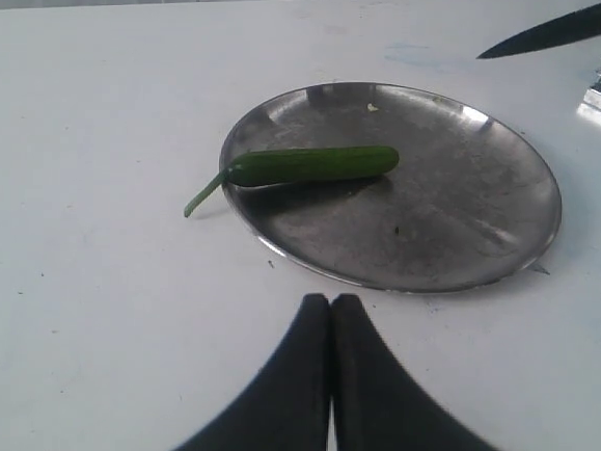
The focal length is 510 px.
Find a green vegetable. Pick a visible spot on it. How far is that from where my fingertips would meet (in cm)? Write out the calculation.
Where the fingertips would meet: pixel (331, 331), depth ≈ 12.0 cm
Green vegetable: pixel (260, 168), depth ≈ 33.8 cm
Forward = object depth − fingertip depth = 33.8 − 12.0 = 21.8 cm
Right of the fingertips ≈ -4.4 cm
Down from the fingertips ≈ -4.9 cm
Distance = √(forward² + right² + down²) = √(21.8² + (-4.4)² + (-4.9)²) = 22.8 cm
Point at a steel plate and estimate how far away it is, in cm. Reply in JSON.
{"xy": [465, 213], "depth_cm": 35.5}
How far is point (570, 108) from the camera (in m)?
0.521
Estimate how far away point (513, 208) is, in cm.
35.9
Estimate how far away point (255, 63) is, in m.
0.550
